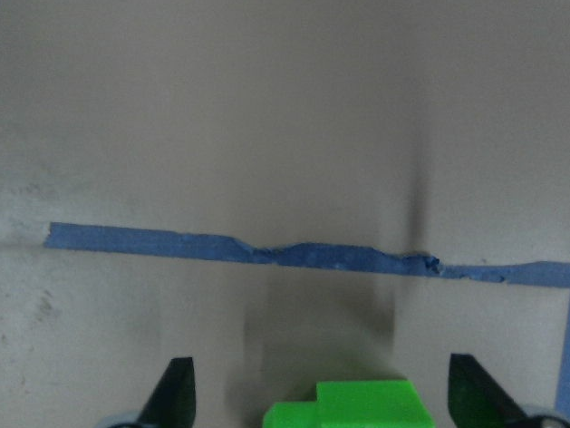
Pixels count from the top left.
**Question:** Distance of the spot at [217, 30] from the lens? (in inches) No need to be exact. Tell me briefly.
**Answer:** 6in, roughly.

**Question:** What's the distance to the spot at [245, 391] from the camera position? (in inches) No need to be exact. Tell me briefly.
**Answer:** Close to 7in.

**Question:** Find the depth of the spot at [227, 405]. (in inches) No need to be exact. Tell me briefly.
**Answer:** 7in or so.

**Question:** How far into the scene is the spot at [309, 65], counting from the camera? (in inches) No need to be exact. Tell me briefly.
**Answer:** Somewhere near 6in.

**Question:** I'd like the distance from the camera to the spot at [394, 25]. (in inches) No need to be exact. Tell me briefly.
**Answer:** 6in.

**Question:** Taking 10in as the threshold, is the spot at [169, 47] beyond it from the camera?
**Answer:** nope

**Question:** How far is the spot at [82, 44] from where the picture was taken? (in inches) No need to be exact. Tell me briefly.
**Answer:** It's roughly 6in from the lens.

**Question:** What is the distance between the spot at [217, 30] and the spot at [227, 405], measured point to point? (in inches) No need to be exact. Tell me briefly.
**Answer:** Roughly 6in in a straight line.

